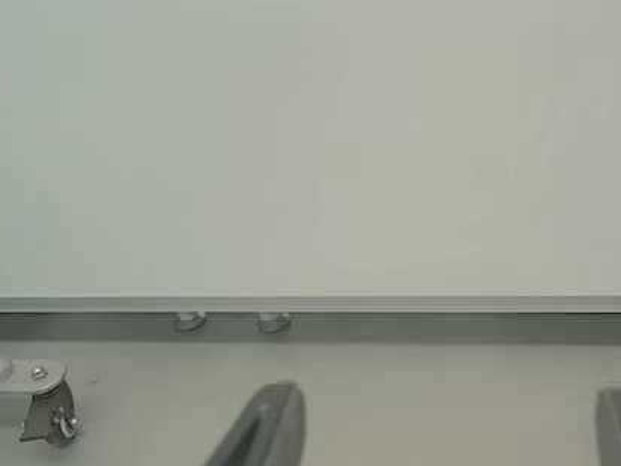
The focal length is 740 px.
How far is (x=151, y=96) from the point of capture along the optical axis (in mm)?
843

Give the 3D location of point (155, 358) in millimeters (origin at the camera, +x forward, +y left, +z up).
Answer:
(1067, 213, -173)

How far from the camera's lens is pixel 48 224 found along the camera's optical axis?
0.987 metres

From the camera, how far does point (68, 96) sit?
2.855 feet

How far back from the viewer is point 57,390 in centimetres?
91.8

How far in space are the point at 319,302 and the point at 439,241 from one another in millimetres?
181

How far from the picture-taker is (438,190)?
0.812 m

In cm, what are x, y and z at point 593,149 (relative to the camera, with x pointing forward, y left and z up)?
(74.2, -27.4, 8.3)

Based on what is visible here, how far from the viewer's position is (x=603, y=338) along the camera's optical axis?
88.6 cm

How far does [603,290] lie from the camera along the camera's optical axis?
827 millimetres

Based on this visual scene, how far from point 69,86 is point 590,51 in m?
0.518

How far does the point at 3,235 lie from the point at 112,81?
293 mm

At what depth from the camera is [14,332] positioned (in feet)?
3.928

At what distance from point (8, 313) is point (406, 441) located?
691mm

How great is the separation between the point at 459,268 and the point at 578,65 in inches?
10.12

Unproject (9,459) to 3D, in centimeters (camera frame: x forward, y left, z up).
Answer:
(93.5, 36.5, -27.4)

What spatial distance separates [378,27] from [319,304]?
1.130 ft

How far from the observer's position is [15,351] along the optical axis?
3.814ft
